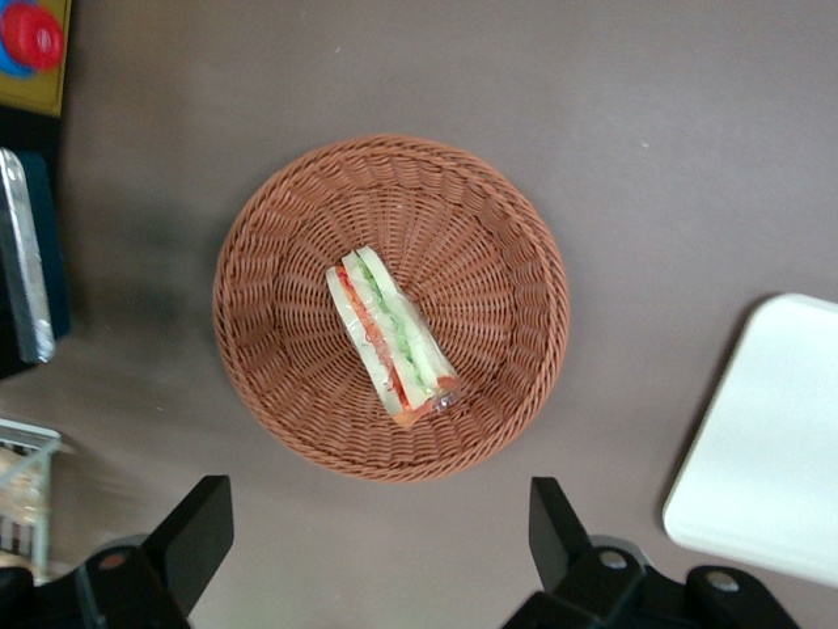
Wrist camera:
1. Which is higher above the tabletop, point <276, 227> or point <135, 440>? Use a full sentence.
The one that's higher is point <276, 227>.
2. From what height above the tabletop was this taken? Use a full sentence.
The lens's height over the tabletop is 18.0 inches.
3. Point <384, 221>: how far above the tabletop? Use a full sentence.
Relative to the tabletop, the height of point <384, 221> is 0.6 inches.
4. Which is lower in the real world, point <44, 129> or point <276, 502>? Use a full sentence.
Of point <44, 129> and point <276, 502>, point <276, 502> is lower.
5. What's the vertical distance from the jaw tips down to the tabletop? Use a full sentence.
The tool tip's height over the tabletop is 12.4 inches.
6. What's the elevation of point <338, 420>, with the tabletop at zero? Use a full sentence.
Point <338, 420> is 0.9 inches above the tabletop.
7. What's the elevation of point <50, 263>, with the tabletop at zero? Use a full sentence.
Relative to the tabletop, the height of point <50, 263> is 2.1 inches.
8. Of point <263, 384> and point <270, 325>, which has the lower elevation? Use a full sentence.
The one that's lower is point <270, 325>.
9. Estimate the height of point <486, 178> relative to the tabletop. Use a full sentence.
Relative to the tabletop, the height of point <486, 178> is 2.2 inches.
